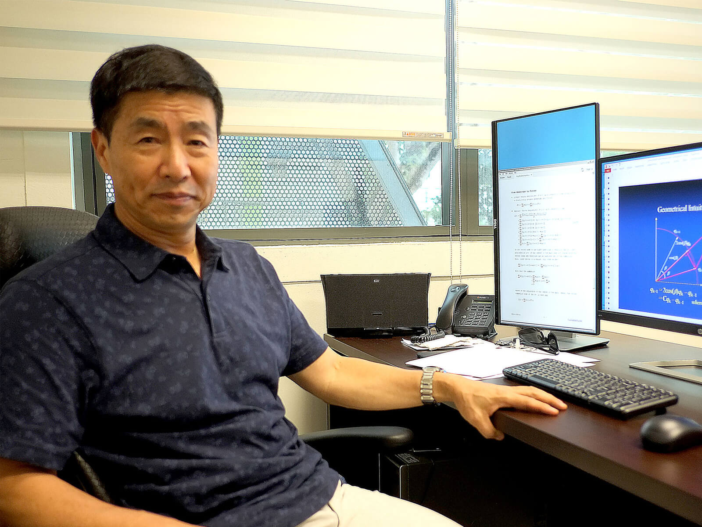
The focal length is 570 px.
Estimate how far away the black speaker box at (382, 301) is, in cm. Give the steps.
Opposite edges: (325, 306), (428, 304)
Physical size across the line of sight ~ 33.0 cm
Apparent size = sqrt((428 - 325)**2 + (306 - 304)**2) = 103 px
Distance = focal length * physical size / apparent size = 570 * 33.0 / 103 = 182.6 cm
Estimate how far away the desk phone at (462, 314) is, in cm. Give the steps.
Opposite edges: (436, 318), (494, 318)
Physical size across the line of sight ~ 18.6 cm
Apparent size = 494 - 436 = 58 px
Distance = focal length * physical size / apparent size = 570 * 18.6 / 58 = 182.8 cm
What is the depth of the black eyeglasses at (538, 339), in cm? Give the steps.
Opposite edges: (518, 331), (558, 345)
Physical size across the line of sight ~ 11.8 cm
Apparent size = sqrt((558 - 518)**2 + (345 - 331)**2) = 42 px
Distance = focal length * physical size / apparent size = 570 * 11.8 / 42 = 160.1 cm
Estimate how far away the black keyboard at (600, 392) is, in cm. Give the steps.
Opposite edges: (510, 367), (662, 408)
Physical size across the line of sight ~ 29.0 cm
Apparent size = sqrt((662 - 510)**2 + (408 - 367)**2) = 157 px
Distance = focal length * physical size / apparent size = 570 * 29.0 / 157 = 105.3 cm
